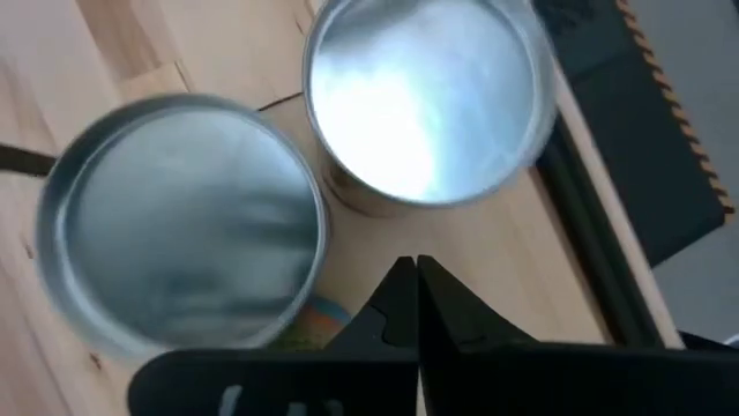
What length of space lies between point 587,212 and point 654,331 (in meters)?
0.086

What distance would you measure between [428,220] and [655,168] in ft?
3.745

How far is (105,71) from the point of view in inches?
9.00

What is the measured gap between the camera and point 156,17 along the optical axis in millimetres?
233

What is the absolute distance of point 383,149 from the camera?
0.095 metres

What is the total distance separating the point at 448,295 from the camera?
8.0 cm

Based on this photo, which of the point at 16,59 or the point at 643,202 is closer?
the point at 16,59

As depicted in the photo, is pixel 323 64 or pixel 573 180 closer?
pixel 323 64

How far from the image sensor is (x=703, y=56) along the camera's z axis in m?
1.129

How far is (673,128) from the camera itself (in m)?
1.056

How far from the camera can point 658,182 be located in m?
1.042

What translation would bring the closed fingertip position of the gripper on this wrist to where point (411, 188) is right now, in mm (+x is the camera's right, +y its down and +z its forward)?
(-1, -24, -15)

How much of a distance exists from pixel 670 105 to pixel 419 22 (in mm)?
1293

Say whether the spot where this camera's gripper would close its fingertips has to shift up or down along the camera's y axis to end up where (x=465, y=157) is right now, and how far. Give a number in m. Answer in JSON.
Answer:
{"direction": "up", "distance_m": 0.032}

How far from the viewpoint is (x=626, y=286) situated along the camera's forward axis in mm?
231

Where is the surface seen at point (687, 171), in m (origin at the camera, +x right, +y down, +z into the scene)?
(0.892, -0.114, 1.054)

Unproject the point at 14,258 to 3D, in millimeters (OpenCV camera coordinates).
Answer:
(-210, 27, 218)

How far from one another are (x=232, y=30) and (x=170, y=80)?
1.97 inches

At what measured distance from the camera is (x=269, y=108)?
23.7cm

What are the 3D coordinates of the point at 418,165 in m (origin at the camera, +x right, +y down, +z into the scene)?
(0.011, -0.012, 0.095)

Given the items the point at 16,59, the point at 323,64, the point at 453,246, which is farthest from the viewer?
the point at 16,59

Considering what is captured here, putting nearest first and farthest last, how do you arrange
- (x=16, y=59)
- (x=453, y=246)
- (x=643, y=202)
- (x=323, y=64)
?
1. (x=323, y=64)
2. (x=453, y=246)
3. (x=16, y=59)
4. (x=643, y=202)

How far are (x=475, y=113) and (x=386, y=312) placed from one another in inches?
2.24

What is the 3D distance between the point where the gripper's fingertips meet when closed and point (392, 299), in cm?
3.2

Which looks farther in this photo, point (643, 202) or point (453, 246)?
point (643, 202)

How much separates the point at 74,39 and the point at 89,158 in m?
0.189

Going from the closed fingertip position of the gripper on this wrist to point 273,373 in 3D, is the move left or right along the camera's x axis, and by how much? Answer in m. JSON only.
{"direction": "left", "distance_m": 0.020}
